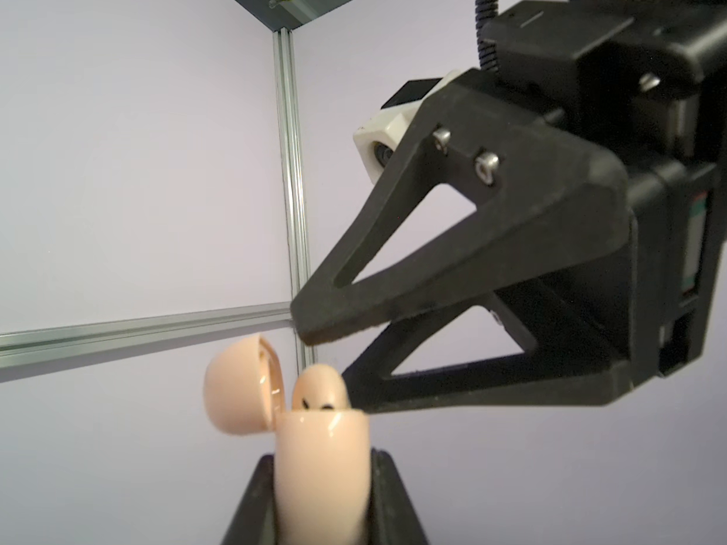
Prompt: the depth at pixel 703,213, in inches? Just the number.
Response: 3.7

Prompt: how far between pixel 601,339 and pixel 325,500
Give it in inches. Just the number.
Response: 3.6

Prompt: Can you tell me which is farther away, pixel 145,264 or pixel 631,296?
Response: pixel 145,264

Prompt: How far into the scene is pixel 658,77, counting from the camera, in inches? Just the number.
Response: 3.2

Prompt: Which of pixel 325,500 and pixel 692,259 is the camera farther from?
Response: pixel 692,259

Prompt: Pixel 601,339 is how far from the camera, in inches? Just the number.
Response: 4.8

